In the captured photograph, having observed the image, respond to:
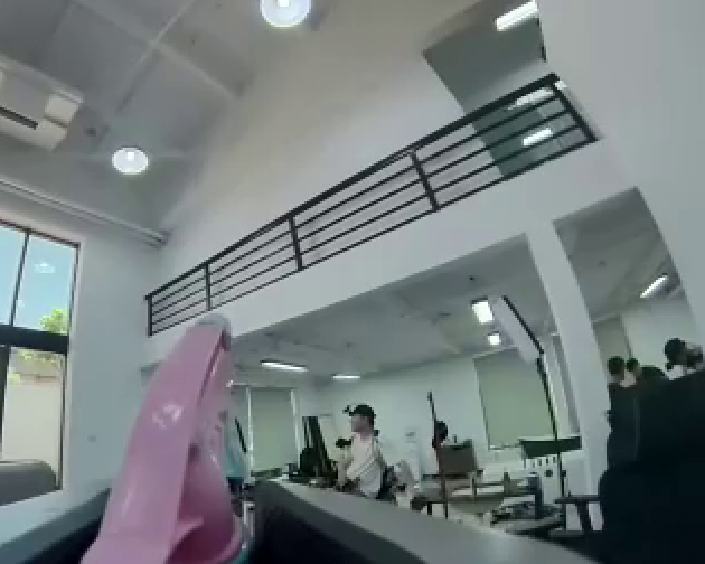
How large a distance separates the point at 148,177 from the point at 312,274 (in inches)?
158.30

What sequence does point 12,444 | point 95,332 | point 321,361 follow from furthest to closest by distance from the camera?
point 321,361 > point 95,332 > point 12,444

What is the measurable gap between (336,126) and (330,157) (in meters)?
0.420

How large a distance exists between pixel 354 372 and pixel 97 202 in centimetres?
613.6

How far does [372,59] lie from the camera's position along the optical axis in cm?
377.8

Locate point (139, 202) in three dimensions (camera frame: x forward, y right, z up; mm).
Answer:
(5055, -3573, 1503)

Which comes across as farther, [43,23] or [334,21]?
[334,21]

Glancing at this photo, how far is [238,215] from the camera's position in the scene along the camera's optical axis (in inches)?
173.45

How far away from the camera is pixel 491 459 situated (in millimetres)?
6774

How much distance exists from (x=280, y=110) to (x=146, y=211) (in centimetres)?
295.7

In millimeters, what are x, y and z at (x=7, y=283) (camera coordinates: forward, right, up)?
(2964, -4511, 92)

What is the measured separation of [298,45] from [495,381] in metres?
7.006

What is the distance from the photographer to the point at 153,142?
465.4 centimetres

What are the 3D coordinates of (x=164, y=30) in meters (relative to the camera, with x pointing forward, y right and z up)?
(3.153, -1.920, 3.118)

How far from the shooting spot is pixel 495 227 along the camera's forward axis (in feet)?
9.113

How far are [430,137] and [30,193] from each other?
5.124m

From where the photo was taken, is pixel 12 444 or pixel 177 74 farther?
pixel 177 74

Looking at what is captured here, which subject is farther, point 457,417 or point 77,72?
point 457,417

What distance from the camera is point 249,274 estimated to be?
13.237ft

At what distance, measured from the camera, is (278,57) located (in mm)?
4389

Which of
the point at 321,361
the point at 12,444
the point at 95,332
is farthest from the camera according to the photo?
the point at 321,361

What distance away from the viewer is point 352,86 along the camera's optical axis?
3.861 m

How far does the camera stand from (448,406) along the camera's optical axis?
737.2cm
